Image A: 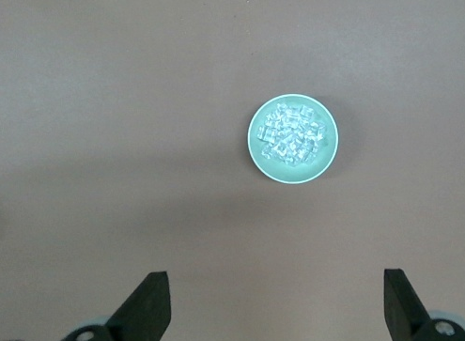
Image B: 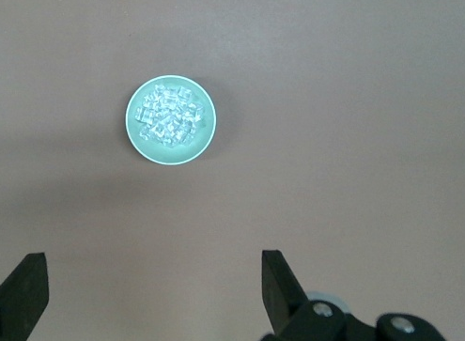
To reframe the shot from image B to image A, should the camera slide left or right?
Left
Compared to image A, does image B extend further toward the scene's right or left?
Right
